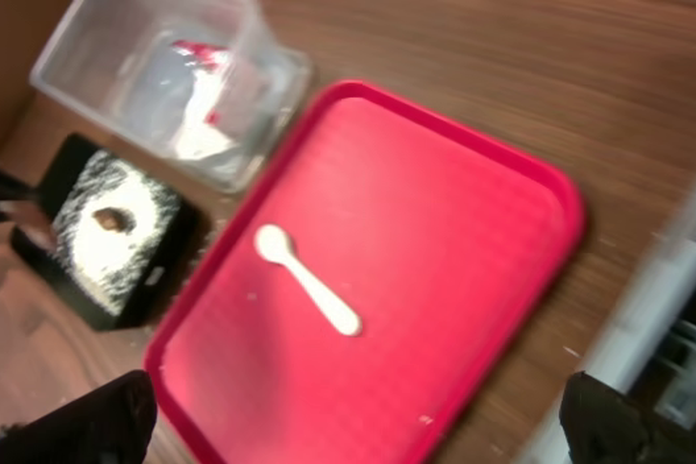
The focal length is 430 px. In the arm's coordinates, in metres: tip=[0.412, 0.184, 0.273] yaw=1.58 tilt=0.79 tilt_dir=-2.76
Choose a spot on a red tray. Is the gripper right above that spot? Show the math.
Red tray: pixel (431, 219)
Spot straight below the gripper: (476, 373)
Gap right in the image ≈ -0.033 m
Gap up in the image ≈ 0.135 m
Image right, in the arm's axes = (cos(yaw), sin(yaw)) = (cos(1.58), sin(1.58)) = (-0.009, 1.000)
Image up, in the arm's axes = (-sin(yaw), cos(yaw)) = (-1.000, -0.009)
Move = gap right · image right + gap up · image up = -0.033 · (-0.009, 1.000) + 0.135 · (-1.000, -0.009) = (-0.135, -0.034) m
New position = tip + move = (0.412, 0.184) + (-0.135, -0.034) = (0.277, 0.150) m
Length of the move = √((-0.135)² + (-0.034)²) = 0.139 m
Lined up (within 0.02 m)? 0.139 ≥ 0.02, so no
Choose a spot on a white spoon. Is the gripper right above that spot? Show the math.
White spoon: pixel (273, 243)
Spot straight below the gripper: (476, 373)
Gap right in the image ≈ -0.201 m
Gap up in the image ≈ 0.127 m
Image right, in the arm's axes = (cos(yaw), sin(yaw)) = (cos(1.58), sin(1.58)) = (-0.009, 1.000)
Image up, in the arm's axes = (-sin(yaw), cos(yaw)) = (-1.000, -0.009)
Move = gap right · image right + gap up · image up = -0.201 · (-0.009, 1.000) + 0.127 · (-1.000, -0.009) = (-0.125, -0.202) m
New position = tip + move = (0.412, 0.184) + (-0.125, -0.202) = (0.287, -0.018) m
Length of the move = √((-0.125)² + (-0.202)²) = 0.238 m
Lined up (within 0.02 m)? 0.238 ≥ 0.02, so no
